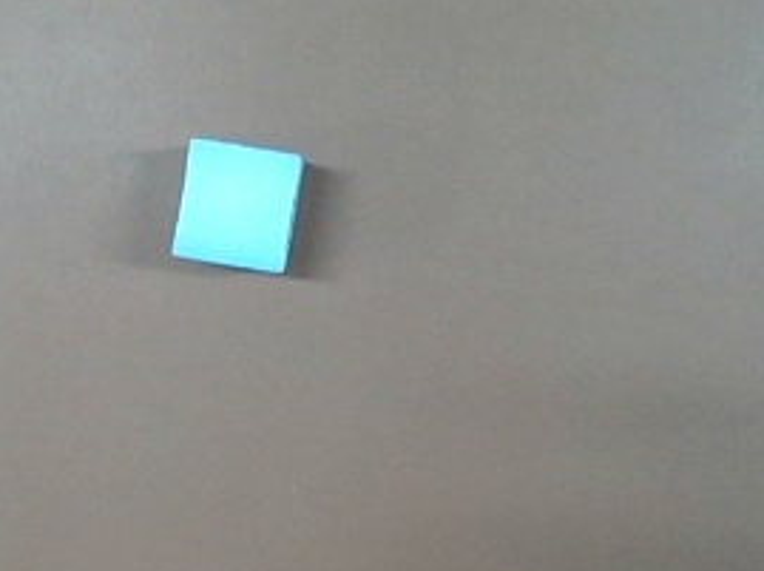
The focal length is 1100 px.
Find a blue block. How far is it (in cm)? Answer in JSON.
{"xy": [239, 203], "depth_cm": 57.1}
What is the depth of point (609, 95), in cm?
60.3
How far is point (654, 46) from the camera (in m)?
0.60
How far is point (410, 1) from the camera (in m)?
0.60
